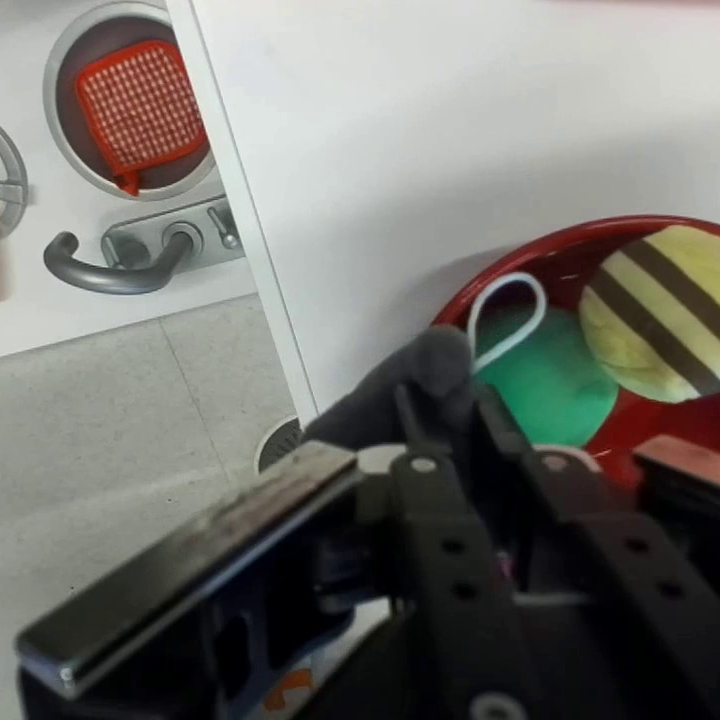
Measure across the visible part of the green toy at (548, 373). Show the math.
Actual size ~ 5.5 cm
Opposite edges: (499, 317), (597, 430)
Size in pixels = sqrt((597 - 499)**2 + (430 - 317)**2) = 150 px
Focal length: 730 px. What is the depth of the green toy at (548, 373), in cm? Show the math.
Depth = focal length * actual size / size in pixels = 730 * 5.5 / 150 = 26.8 cm
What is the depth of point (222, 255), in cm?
66.3
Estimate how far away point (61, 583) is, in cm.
139.7
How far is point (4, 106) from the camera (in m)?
0.63
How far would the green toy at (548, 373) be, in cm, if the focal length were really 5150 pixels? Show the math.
Depth = focal length * actual size / size in pixels = 5150 * 5.5 / 150 = 188.8 cm
